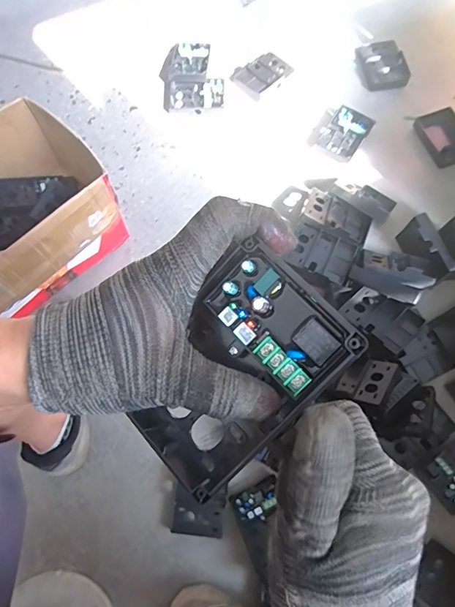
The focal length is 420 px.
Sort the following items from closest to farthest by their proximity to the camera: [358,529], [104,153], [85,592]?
1. [358,529]
2. [85,592]
3. [104,153]

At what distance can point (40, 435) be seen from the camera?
600 millimetres

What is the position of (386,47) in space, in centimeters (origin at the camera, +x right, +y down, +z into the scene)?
(35.8, -57.6, 95.2)

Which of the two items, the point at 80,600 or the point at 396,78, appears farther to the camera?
the point at 396,78

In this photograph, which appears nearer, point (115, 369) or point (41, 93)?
point (115, 369)

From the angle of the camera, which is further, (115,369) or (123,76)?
(123,76)

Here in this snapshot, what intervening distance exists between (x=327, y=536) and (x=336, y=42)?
1.078 metres

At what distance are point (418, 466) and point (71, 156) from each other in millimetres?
862

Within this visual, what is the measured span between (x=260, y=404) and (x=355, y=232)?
0.669m

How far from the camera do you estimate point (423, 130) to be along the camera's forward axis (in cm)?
90.6

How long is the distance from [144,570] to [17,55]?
42.88 inches

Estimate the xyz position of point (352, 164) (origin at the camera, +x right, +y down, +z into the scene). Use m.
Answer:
(0.263, -0.291, 0.886)

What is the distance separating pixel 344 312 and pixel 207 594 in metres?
0.498

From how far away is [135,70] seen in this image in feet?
3.144

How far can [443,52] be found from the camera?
99.1cm

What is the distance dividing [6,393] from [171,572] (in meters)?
0.599

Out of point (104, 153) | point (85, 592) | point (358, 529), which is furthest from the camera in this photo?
point (104, 153)

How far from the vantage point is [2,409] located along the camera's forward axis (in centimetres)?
23.1

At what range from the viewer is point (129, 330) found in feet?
0.676

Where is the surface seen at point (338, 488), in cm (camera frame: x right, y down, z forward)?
(4.8, 8.0, 18.2)

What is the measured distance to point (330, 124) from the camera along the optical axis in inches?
35.45

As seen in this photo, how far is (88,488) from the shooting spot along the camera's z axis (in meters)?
0.713

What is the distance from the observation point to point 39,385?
203 mm
